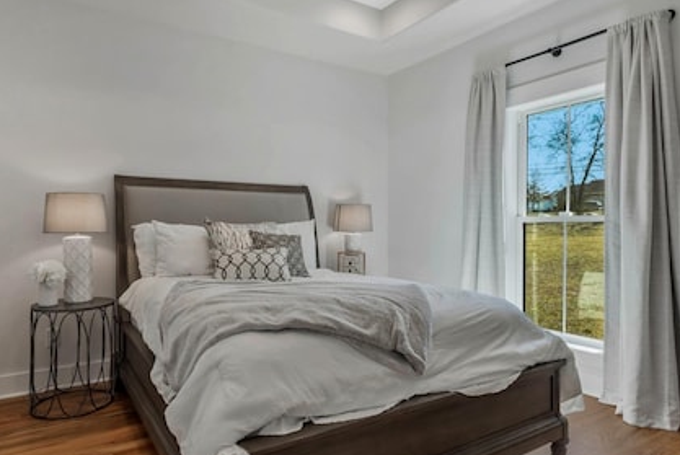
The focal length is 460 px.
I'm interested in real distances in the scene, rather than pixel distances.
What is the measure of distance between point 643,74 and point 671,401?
1.85 m

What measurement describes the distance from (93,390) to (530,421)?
2.73 m

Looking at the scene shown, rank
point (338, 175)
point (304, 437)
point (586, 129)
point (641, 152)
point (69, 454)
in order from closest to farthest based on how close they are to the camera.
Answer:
point (304, 437)
point (69, 454)
point (641, 152)
point (586, 129)
point (338, 175)

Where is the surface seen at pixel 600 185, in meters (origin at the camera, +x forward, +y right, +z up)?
(3.28, 1.75, 0.28)

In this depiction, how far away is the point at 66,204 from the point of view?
2792 mm

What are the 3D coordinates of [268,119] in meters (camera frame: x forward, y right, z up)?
(4.09, -0.64, 0.93)

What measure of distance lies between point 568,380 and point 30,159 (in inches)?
136

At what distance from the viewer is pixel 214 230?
10.3 ft

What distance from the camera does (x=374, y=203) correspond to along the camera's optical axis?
480 cm

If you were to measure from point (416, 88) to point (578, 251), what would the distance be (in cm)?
211

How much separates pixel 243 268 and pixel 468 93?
2416 millimetres

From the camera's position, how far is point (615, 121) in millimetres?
2990

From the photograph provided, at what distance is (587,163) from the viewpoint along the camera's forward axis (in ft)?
11.1

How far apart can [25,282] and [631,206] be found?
151 inches

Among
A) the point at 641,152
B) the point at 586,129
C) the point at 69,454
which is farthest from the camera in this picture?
the point at 586,129

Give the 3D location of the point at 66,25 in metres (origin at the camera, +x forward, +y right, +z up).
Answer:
(3.18, -1.90, 1.39)

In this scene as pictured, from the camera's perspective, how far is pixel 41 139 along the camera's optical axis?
3.04m

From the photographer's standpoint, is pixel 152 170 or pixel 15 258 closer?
pixel 15 258

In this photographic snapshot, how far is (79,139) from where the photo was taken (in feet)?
10.4

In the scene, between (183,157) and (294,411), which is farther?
(183,157)

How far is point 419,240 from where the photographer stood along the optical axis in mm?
4459

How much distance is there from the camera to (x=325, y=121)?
447 centimetres
